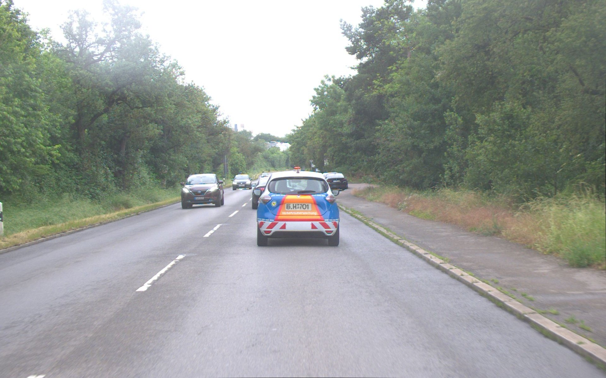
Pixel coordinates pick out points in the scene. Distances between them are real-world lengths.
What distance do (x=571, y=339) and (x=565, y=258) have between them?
787 centimetres

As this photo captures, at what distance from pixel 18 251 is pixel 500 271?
12.3 metres

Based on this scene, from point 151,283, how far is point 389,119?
43.9 m

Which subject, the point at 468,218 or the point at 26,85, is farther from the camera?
the point at 26,85

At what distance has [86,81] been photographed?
53424mm

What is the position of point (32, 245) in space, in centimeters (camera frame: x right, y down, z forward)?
(-630, 142, 2536)

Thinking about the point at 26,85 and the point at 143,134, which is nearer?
the point at 26,85

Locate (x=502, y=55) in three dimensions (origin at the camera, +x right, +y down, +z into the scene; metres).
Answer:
(4.35, -2.78, 23.29)

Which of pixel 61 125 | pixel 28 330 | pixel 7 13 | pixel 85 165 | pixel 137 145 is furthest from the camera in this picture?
pixel 137 145

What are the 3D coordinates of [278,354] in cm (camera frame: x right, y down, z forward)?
(-19, 143, 922)

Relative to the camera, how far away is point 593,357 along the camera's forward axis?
8785mm

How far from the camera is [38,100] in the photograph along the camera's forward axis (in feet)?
146

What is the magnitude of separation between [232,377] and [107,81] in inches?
1724

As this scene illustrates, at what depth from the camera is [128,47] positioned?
5568 centimetres

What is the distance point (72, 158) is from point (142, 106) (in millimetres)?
5735

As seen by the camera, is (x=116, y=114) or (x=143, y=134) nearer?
(x=116, y=114)

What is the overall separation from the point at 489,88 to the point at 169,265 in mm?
9280

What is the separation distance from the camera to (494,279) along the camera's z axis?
47.8 ft

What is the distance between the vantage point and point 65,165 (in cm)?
5040

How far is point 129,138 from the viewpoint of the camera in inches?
2566

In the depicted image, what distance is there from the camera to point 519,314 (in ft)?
38.0

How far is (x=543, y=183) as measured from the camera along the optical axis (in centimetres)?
2664

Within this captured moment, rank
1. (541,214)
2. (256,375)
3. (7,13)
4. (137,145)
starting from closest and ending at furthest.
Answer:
1. (256,375)
2. (541,214)
3. (7,13)
4. (137,145)
